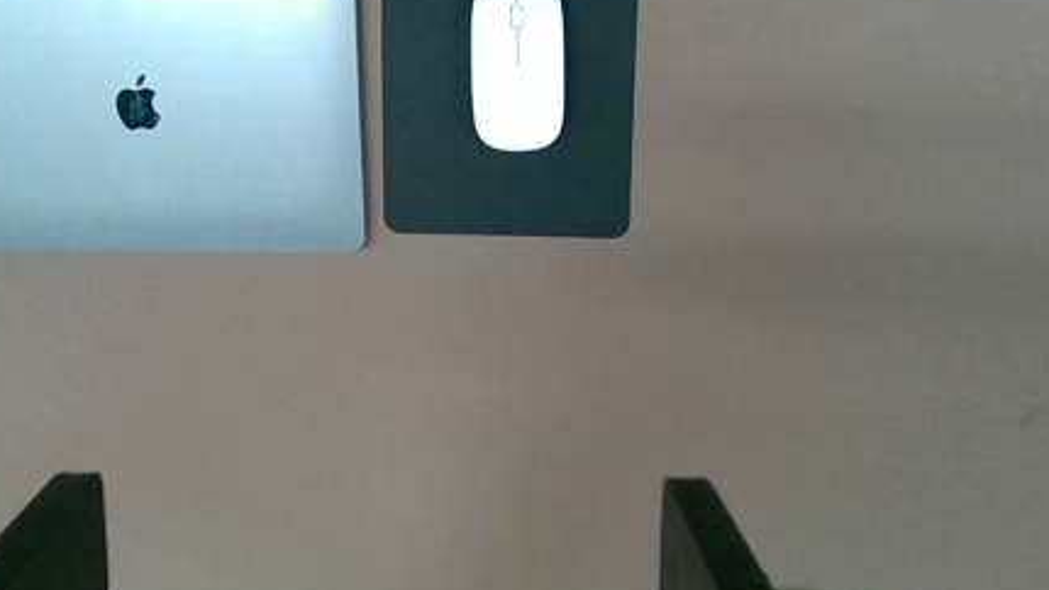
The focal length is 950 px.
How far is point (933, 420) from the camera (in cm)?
63.6
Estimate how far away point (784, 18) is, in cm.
59.4
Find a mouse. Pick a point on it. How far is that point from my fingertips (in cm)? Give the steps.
Where the fingertips would meet: pixel (382, 526), depth ≈ 16.4 cm
Mouse: pixel (518, 10), depth ≈ 58.9 cm
Ahead = object depth − fingertip depth = 58.9 − 16.4 = 42.5 cm
Right of the fingertips ≈ 5.8 cm
Down from the fingertips ≈ -16.1 cm
Total distance = √(ahead² + right² + down²) = √(42.5² + 5.8² + (-16.1)²) = 45.8 cm
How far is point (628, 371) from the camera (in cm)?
64.9
